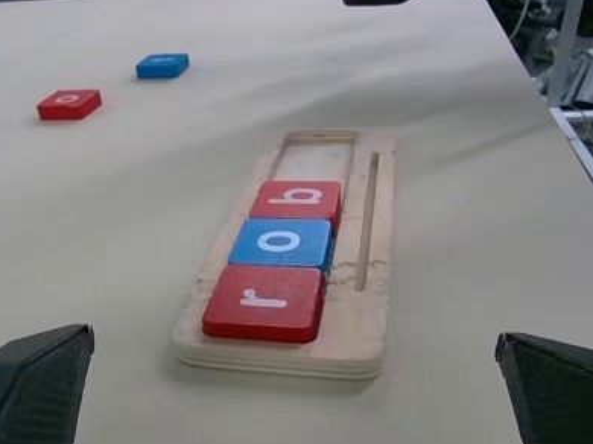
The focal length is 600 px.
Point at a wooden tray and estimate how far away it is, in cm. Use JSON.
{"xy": [348, 347], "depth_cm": 16.2}
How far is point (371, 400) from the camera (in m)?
0.157
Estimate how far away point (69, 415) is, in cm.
9.2
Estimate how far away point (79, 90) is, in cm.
36.7
